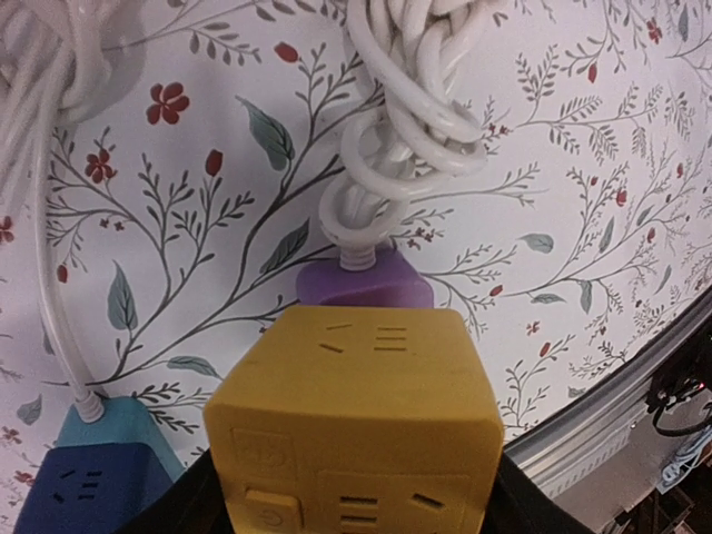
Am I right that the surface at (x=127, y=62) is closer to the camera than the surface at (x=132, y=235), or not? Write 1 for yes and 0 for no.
1

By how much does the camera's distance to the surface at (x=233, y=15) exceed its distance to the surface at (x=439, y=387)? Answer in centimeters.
4.3 cm

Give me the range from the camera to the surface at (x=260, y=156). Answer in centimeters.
13.7 cm

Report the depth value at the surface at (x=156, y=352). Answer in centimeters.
15.3 cm

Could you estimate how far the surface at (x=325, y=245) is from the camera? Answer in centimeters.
15.6 cm

